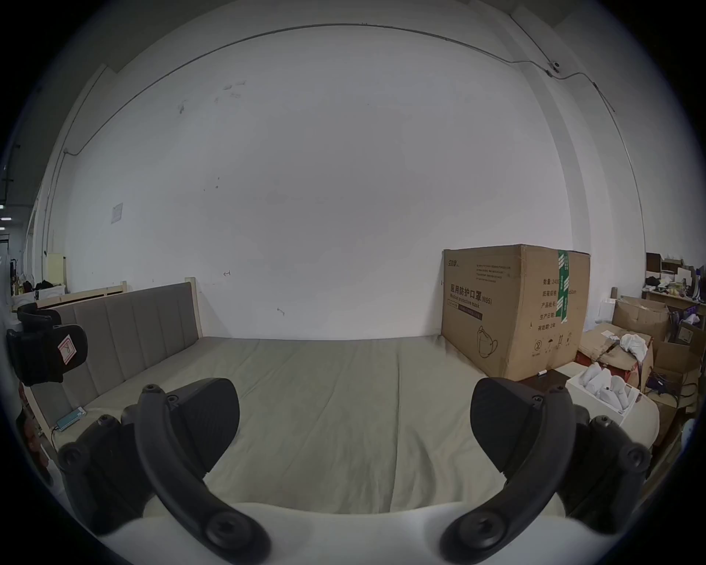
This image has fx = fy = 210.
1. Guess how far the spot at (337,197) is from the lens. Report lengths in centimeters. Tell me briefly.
The spot at (337,197) sits 107.5 cm from the camera.
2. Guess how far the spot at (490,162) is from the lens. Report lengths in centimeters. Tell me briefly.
The spot at (490,162) sits 103.8 cm from the camera.
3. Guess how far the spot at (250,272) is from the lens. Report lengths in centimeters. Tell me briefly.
The spot at (250,272) sits 109.6 cm from the camera.
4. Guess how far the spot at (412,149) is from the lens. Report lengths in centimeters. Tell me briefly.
The spot at (412,149) sits 105.0 cm from the camera.
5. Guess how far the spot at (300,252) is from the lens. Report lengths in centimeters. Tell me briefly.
The spot at (300,252) sits 109.6 cm from the camera.
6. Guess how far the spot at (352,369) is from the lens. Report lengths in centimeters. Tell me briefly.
The spot at (352,369) sits 79.5 cm from the camera.
